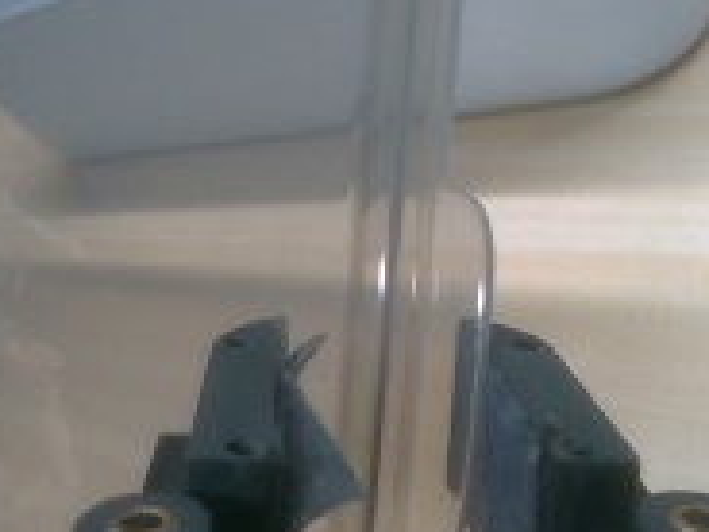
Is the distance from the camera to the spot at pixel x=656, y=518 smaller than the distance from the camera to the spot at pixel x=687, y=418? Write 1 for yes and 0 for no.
1
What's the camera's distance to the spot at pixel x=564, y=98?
23.4 centimetres.
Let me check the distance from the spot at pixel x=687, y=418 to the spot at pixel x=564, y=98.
10.3 centimetres.
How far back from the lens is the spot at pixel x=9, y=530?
20.9 centimetres.
